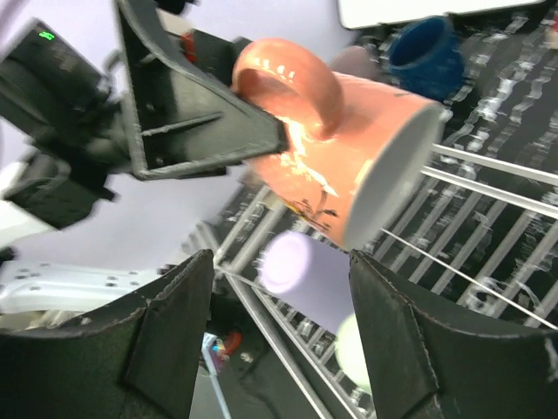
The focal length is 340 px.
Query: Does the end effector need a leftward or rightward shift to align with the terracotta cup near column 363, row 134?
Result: Right.
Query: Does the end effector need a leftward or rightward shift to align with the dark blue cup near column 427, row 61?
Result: Right.
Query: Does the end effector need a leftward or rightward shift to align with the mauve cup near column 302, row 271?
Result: Right.
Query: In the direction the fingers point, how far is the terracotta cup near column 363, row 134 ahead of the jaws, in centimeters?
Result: 3.1 cm.
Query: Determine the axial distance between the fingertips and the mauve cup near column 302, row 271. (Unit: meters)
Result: 0.067 m.
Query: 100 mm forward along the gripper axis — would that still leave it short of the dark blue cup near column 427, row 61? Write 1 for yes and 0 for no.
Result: 1
